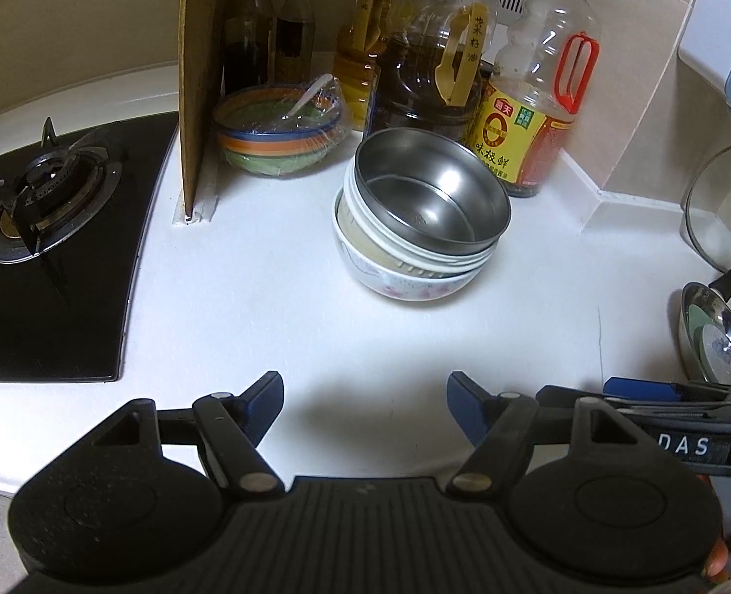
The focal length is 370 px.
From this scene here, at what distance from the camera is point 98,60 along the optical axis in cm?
37.8

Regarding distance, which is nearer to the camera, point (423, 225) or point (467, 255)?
point (467, 255)

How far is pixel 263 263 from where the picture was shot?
29.5 cm

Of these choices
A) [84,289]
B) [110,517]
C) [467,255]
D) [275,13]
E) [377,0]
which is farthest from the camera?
[275,13]

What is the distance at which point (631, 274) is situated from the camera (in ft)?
1.208

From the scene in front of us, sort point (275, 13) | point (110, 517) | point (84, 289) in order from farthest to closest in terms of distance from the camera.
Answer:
point (275, 13), point (84, 289), point (110, 517)

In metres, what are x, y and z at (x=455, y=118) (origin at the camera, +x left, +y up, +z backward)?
(-0.083, 0.162, -0.301)

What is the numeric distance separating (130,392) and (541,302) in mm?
347

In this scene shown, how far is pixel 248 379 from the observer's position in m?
0.235

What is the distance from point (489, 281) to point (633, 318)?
185 mm

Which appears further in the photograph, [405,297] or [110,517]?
[405,297]

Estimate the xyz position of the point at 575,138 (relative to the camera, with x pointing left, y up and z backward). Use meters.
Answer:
(-0.271, 0.203, -0.385)

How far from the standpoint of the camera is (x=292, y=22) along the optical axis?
0.373 m

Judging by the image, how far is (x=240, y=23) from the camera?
340mm

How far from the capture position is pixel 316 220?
0.334 meters

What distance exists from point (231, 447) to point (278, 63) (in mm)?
493

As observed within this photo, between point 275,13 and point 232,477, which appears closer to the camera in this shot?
point 232,477

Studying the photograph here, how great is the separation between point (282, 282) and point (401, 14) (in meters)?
0.252

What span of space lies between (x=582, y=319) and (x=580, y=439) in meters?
0.290

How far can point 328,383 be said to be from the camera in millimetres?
242

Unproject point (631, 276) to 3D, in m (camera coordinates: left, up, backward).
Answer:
(-0.328, 0.023, -0.367)

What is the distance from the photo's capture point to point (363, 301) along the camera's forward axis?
11.27 inches

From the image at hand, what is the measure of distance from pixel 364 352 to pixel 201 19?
299 millimetres
